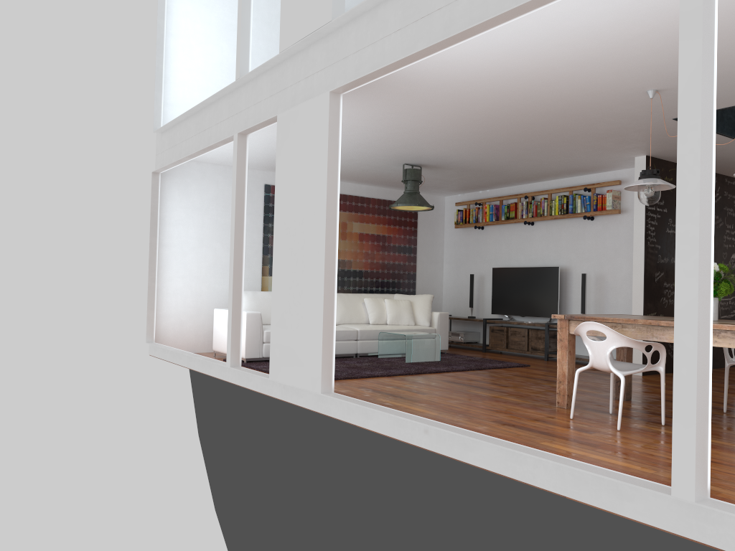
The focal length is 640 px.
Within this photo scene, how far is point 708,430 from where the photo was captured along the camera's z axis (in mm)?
2312

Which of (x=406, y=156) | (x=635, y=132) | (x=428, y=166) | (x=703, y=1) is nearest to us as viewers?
(x=703, y=1)

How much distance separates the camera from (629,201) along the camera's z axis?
26.2ft

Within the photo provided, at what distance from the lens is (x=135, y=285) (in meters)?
9.34

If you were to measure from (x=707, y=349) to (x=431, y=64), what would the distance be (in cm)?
295

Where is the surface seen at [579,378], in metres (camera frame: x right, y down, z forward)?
(2.27, 1.10, 6.82)

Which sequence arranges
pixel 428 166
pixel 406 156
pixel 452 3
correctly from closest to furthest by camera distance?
pixel 452 3
pixel 406 156
pixel 428 166

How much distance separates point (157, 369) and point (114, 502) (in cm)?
199

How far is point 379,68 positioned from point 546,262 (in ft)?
18.9

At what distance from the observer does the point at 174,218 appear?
8.16 metres

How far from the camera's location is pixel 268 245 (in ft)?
29.2

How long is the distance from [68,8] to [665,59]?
23.5 ft

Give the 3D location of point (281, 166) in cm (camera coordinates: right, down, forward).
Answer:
(-68, -85, 497)

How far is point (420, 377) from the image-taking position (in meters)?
6.59

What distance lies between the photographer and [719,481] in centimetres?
311

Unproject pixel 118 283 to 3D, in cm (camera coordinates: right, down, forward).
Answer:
(-359, 11, 917)

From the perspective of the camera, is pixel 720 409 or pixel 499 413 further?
pixel 720 409

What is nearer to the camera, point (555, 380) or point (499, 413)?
point (499, 413)

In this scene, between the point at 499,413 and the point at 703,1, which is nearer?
the point at 703,1

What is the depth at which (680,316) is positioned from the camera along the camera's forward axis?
2.32 metres

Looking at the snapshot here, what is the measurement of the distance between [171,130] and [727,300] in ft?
24.1

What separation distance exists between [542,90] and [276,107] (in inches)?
84.8

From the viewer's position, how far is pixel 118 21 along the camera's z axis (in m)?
8.59
